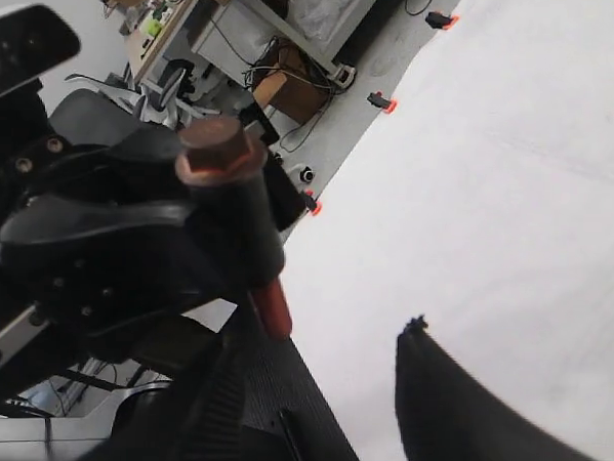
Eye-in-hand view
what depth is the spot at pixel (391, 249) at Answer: 54 centimetres
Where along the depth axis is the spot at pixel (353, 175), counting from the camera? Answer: 66 centimetres
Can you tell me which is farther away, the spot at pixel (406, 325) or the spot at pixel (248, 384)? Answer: the spot at pixel (248, 384)
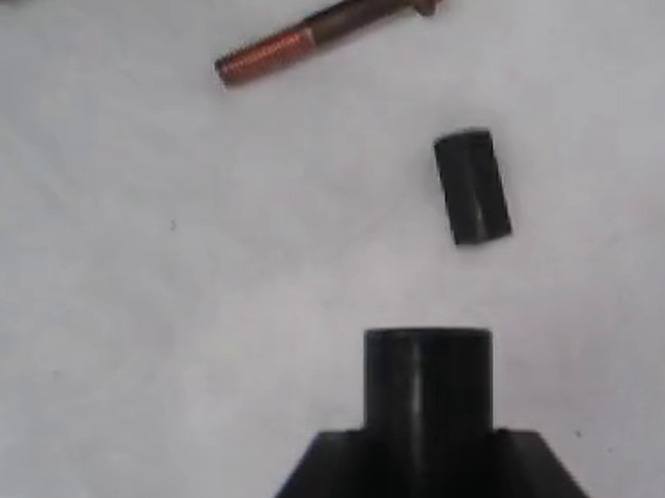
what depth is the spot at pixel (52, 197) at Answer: 26 centimetres
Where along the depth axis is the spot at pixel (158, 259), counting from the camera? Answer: 26 centimetres
